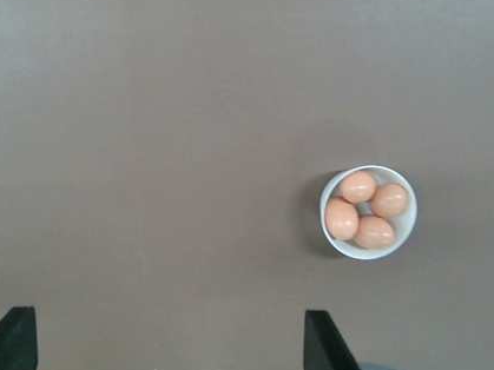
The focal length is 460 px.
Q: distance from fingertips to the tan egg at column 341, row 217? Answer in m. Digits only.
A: 0.427
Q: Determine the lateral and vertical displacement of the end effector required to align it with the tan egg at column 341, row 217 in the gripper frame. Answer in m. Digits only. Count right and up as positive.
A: [0.180, -0.062]
